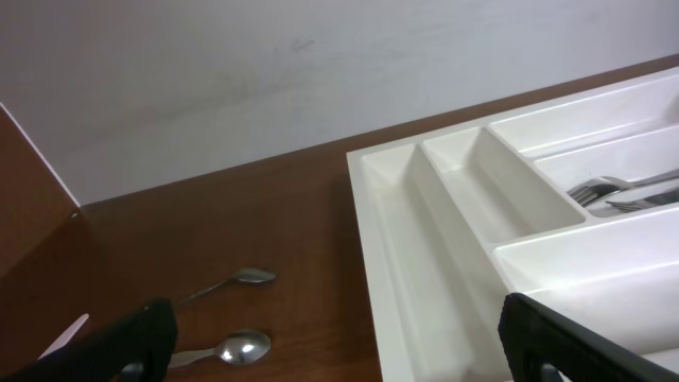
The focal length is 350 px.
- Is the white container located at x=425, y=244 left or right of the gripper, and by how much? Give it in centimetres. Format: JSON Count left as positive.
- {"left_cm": -8.7}
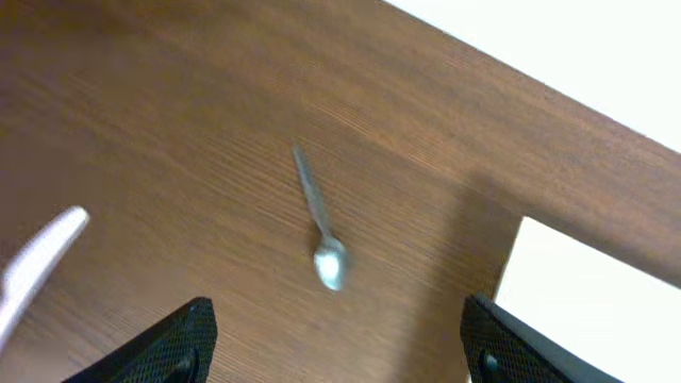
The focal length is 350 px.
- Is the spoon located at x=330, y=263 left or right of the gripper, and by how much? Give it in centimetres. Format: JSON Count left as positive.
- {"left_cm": 0.9}
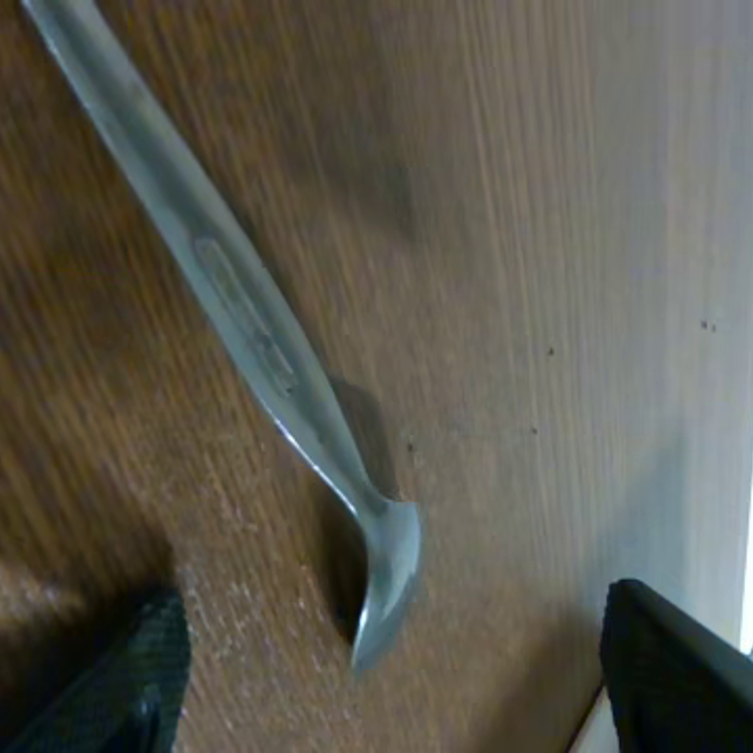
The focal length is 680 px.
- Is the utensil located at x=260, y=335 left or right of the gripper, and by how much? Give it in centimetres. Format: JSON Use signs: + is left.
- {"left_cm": 1.8}
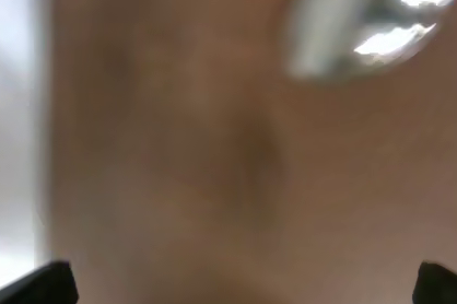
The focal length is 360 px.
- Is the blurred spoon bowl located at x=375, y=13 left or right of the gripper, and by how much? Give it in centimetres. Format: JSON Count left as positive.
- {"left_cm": -5.2}
